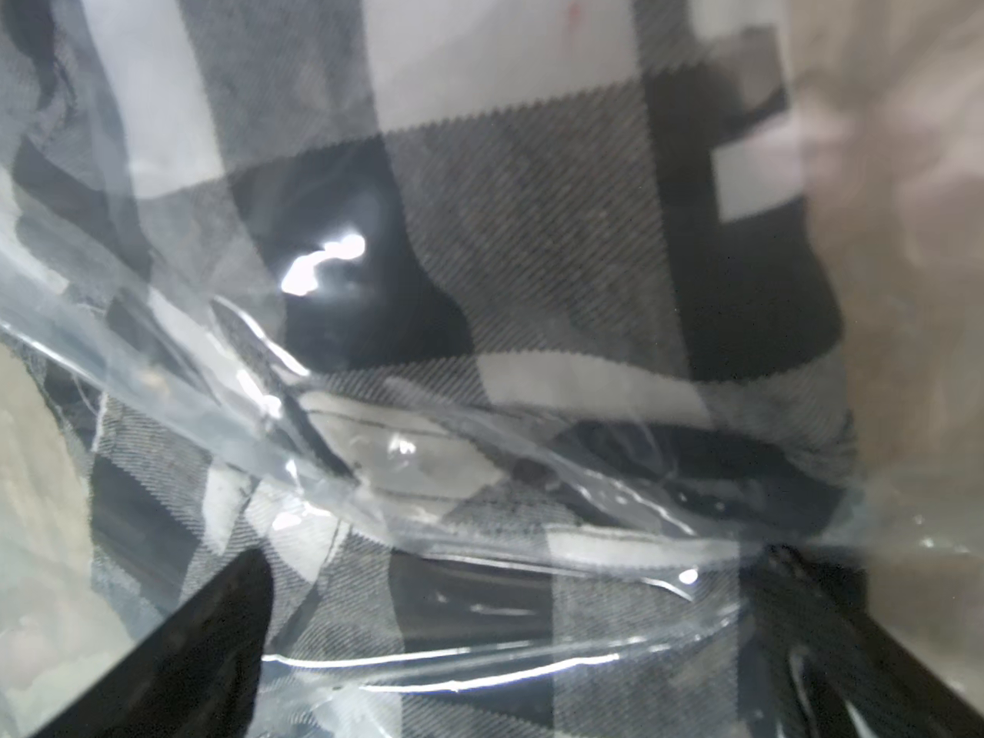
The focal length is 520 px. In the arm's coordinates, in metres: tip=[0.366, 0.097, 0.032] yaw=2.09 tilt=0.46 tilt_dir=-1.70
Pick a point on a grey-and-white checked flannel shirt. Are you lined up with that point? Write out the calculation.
Grey-and-white checked flannel shirt: at (502, 78)
Spot straight below the gripper: (539, 546)
Gap right in the image ≈ 0.000 m
Gap up in the image ≈ 0.082 m
Image right, in the arm's axes = (cos(yaw), sin(yaw)) = (cos(2.09), sin(2.09)) = (-0.496, 0.868)
Image up, in the arm's axes = (-sin(yaw), cos(yaw)) = (-0.868, -0.496)
Move = gap right · image right + gap up · image up = 0.000 · (-0.496, 0.868) + 0.082 · (-0.868, -0.496) = (-0.071, -0.041) m
Goal = tip + move = (0.366, 0.097) + (-0.071, -0.041) = (0.295, 0.056) m
Length of the move = √((-0.071)² + (-0.041)²) = 0.082 m
Lined up (within 0.02 m)? 0.082 ≥ 0.02, so no
